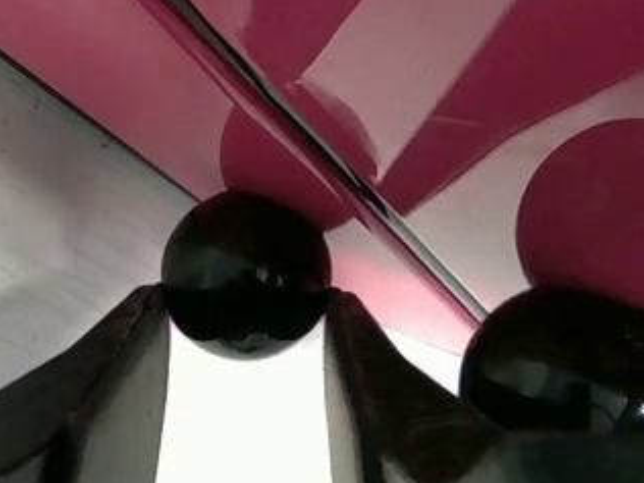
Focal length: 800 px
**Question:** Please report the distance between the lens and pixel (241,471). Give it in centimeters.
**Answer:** 22.1 cm

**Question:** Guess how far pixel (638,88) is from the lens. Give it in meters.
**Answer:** 0.066 m

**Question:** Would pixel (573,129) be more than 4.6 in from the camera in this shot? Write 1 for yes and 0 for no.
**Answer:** 0

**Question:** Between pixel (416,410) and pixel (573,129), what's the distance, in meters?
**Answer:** 0.035 m

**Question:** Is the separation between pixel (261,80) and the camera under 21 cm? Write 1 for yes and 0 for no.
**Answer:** 1

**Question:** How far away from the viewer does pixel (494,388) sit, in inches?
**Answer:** 3.9 in

